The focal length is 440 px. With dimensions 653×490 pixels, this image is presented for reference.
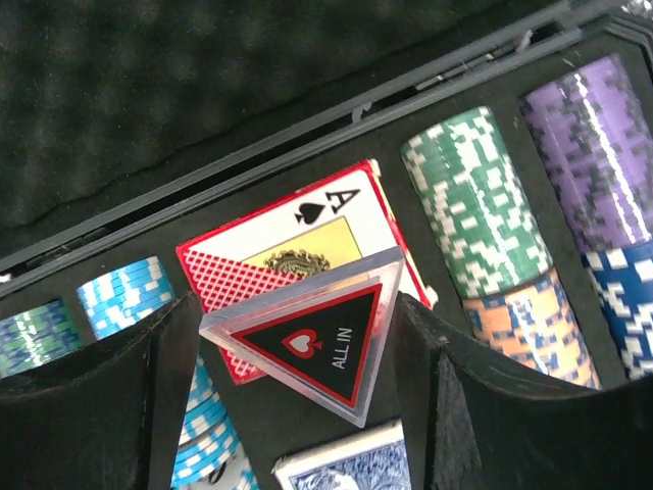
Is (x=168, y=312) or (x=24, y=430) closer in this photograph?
(x=24, y=430)

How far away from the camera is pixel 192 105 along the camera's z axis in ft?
0.60

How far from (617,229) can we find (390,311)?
0.10 m

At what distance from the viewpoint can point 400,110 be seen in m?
0.18

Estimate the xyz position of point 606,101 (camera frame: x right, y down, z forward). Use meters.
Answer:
(0.101, -0.052, 0.160)

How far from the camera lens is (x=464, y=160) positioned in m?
0.17

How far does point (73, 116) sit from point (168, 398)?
0.430 ft

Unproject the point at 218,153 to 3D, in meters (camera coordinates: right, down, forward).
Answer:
(-0.046, -0.039, 0.188)

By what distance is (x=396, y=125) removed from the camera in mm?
182

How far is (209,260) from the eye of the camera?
0.18 meters

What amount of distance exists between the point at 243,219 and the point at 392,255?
7.2 cm

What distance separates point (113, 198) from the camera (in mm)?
193

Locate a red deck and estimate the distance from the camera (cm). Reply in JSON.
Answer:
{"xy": [267, 250], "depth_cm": 17.9}

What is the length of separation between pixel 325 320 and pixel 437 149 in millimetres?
79

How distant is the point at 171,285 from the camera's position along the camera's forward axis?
7.66 inches

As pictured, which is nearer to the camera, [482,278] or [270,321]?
[270,321]

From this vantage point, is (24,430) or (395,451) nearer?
(24,430)

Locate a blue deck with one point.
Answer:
(349, 472)

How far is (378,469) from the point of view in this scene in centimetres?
18.8
